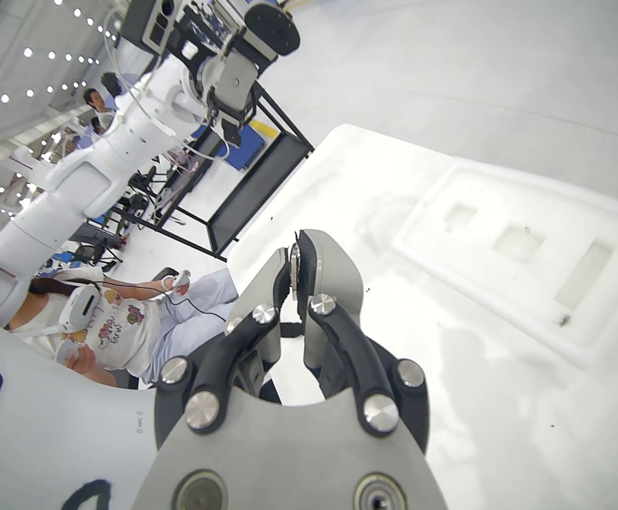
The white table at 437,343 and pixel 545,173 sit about 36.4in from each other.
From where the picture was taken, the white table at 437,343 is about 14.6in away.
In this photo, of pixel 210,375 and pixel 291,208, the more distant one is pixel 291,208.
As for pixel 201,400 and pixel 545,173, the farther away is pixel 545,173.
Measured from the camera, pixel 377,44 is 69.4in away.
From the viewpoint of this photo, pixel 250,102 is 12.0in away.
